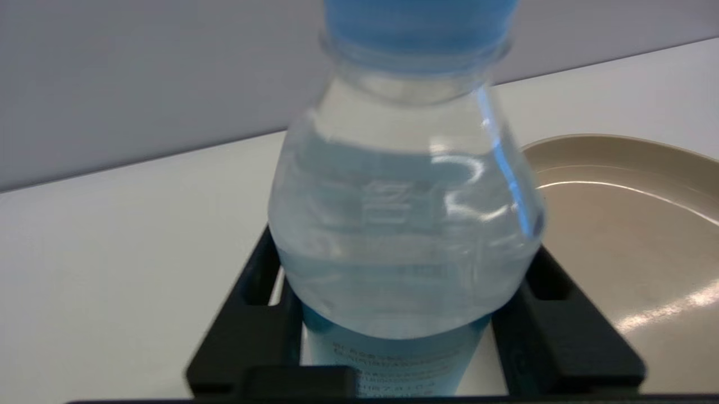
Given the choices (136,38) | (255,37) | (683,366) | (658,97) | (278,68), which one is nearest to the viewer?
(683,366)

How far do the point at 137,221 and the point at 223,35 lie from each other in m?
0.139

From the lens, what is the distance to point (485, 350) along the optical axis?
192 mm

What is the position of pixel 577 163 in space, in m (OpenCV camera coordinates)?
(0.159, -0.032, 0.269)

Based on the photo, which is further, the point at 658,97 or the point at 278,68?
the point at 658,97

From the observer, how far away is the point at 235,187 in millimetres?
272

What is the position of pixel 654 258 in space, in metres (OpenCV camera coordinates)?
(0.184, 0.033, 0.228)

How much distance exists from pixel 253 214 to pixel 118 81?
4.87 inches

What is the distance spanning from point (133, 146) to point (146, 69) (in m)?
0.065

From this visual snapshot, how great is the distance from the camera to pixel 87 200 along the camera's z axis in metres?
0.258

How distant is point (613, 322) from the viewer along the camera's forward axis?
0.652 feet

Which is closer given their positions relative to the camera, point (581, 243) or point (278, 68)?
point (581, 243)

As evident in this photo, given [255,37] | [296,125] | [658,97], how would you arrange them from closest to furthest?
[255,37], [296,125], [658,97]

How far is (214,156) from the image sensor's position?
0.294m

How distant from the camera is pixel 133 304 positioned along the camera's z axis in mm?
204

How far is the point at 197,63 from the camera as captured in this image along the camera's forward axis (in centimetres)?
24.8

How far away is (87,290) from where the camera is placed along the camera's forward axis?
8.25 inches

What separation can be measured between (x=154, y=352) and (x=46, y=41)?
0.615ft

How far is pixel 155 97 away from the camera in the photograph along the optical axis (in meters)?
0.254

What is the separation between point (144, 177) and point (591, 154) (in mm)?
339

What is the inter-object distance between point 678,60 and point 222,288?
0.560 meters

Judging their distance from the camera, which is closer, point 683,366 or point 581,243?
point 683,366

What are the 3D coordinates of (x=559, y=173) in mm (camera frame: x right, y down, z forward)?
(144, -25, 268)
